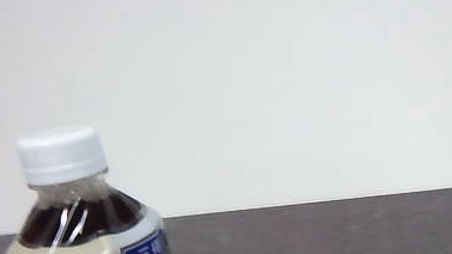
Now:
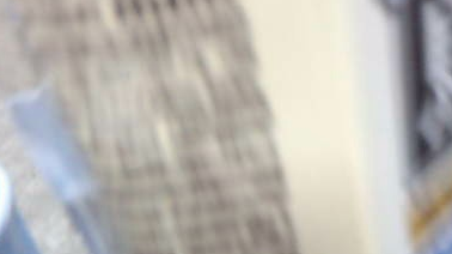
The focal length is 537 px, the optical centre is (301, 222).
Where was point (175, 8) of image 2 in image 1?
out of view
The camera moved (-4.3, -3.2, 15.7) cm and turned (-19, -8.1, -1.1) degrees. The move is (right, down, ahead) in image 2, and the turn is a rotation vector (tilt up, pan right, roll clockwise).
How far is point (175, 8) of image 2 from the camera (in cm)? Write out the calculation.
Same point in image 1: out of view, so can't triangulate
Depth ≈ 5.0 cm
